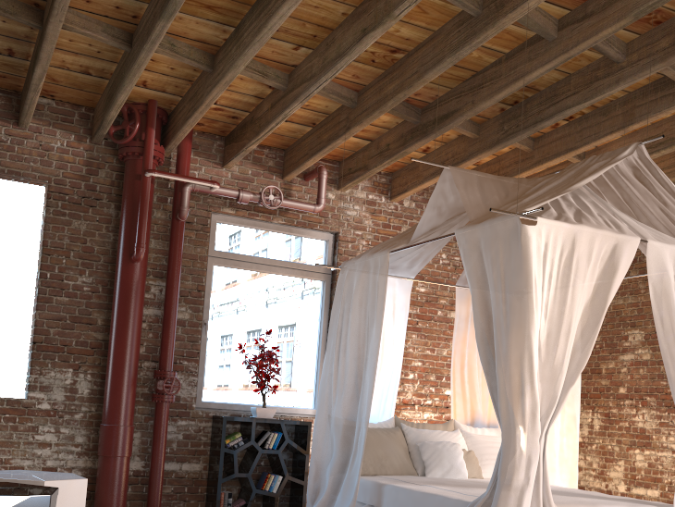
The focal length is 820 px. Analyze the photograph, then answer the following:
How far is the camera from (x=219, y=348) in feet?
24.3

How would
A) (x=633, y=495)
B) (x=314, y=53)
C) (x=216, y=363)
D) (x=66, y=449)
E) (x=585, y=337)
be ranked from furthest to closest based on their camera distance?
(x=633, y=495) → (x=216, y=363) → (x=66, y=449) → (x=314, y=53) → (x=585, y=337)

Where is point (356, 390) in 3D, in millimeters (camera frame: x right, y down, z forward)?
(143, 1014, 5964)

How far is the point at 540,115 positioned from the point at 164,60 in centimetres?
285

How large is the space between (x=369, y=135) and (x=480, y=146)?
39.8 inches

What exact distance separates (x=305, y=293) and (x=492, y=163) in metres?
2.14

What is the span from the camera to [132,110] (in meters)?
6.94

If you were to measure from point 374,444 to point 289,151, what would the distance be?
2993mm

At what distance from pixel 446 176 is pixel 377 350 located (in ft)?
4.19

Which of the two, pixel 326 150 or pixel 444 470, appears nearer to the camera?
pixel 444 470

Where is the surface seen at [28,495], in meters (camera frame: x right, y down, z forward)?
(-1.37, 1.07, 3.50)

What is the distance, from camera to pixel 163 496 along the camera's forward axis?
6.87m

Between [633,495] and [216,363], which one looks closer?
[216,363]

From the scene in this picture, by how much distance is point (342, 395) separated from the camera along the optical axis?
6.03 m

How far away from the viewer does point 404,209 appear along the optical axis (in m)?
8.38

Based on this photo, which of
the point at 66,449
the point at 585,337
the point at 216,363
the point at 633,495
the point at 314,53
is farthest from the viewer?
the point at 633,495

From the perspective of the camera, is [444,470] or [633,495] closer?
[444,470]

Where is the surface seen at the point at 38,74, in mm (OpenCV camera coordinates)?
(-2099, -1238, 5869)

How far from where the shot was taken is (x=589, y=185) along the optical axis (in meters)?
5.61

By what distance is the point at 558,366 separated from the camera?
4.51m

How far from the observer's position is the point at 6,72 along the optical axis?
6.50 m

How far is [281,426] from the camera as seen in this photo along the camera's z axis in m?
7.13

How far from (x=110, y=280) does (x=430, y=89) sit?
3.07 metres
